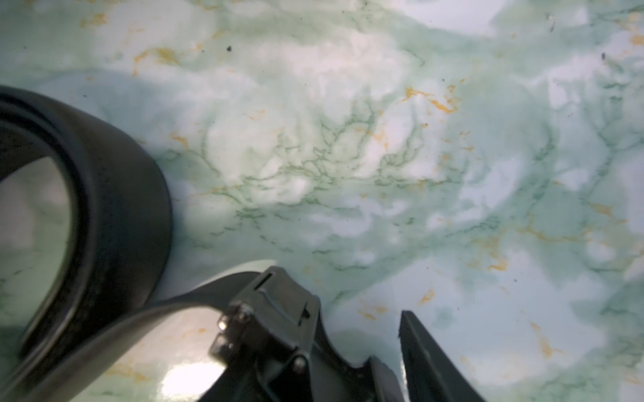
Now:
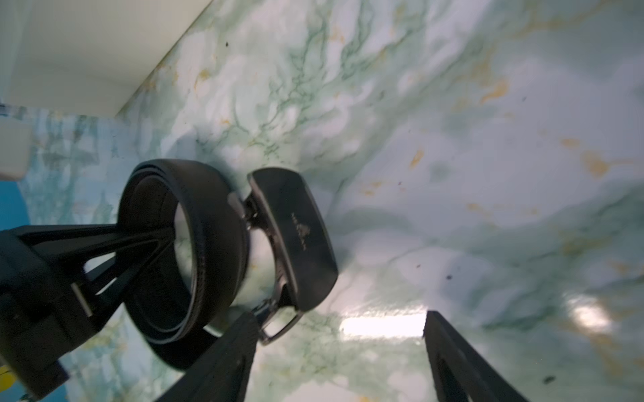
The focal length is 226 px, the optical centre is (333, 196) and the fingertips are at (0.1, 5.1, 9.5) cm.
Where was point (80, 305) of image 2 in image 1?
out of view
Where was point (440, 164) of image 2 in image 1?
[447, 311]
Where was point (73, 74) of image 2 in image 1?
out of view
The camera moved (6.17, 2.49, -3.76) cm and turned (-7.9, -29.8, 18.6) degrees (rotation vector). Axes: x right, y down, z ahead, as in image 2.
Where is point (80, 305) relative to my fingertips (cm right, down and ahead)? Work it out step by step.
In image 1: out of view, so can't triangulate
Estimated depth ≈ 15.4 cm
Right of the camera ≈ -17.3 cm
Down from the camera ≈ 6.9 cm
From the fingertips = (right, down, depth) − fingertips = (-17.3, 6.9, 15.4) − (0.1, 5.1, 9.5) = (-17.4, 1.8, 5.9) cm
Between the fingers? no
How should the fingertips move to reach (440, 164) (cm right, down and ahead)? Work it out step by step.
In image 1: (447, 311)
Lens distortion: small
With the camera's turn undone = (447, 311) rotated by (7.9, 29.8, -18.6) degrees = (711, 243)
Parallax in x = 711 − 440 = 271 px
Pixels from centre = 711 − 333 = 378 px
Depth = (focal length × move right − pixels from centre × move ahead) / parallax = (226 × 6.17 − 378 × (-3.76)) / 271 = (1394.42 − (-1421.28)) / 271 = 2815.7 / 271 = 10.4 cm
Right of the camera = (x − centre x) × depth / focal length = (440 − 333) × 10.4 / 226 = 4.9 cm
Down from the camera = (y − centre y) × depth / focal length = (164 − 196) × 10.4 / 226 = -1.5 cm
From the fingertips = (right, down, depth) − fingertips = (4.9, -1.5, 10.4) − (0.1, 5.1, 9.5) = (4.8, -6.6, 0.9) cm
Between the fingers? no
